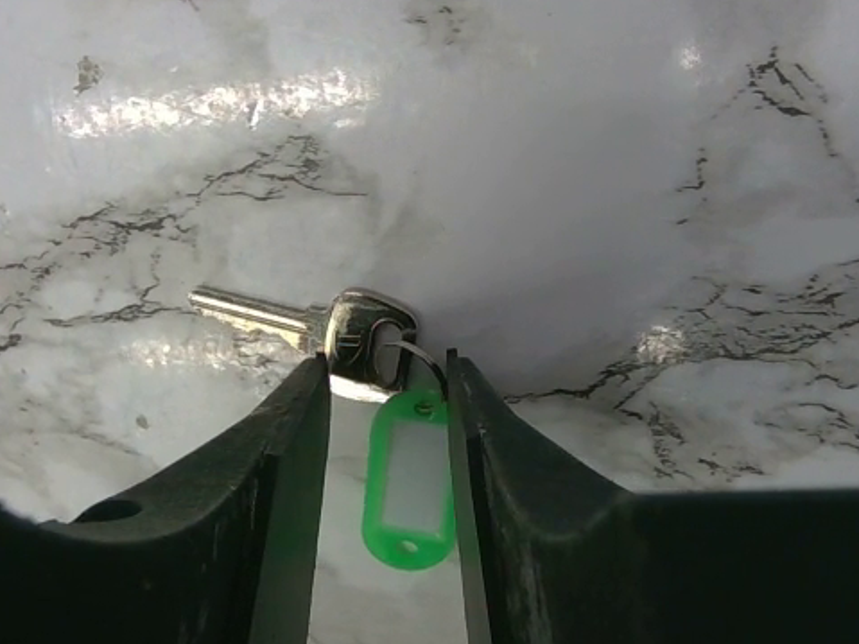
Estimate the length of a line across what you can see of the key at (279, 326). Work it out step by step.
Real size ≈ 5.2 cm
Edge pixels: (194, 307), (409, 355)
Size in pixels = sqrt((409 - 194)^2 + (355 - 307)^2) = 220 px
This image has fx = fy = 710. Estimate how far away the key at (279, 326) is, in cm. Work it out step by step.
Depth = focal length * real size / size in pixels = 710 * 5.2 / 220 = 16.8 cm
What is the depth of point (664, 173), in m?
0.129
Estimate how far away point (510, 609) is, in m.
0.058
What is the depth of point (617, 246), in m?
0.136
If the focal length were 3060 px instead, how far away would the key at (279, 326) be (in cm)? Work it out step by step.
Depth = focal length * real size / size in pixels = 3060 * 5.2 / 220 = 72.3 cm
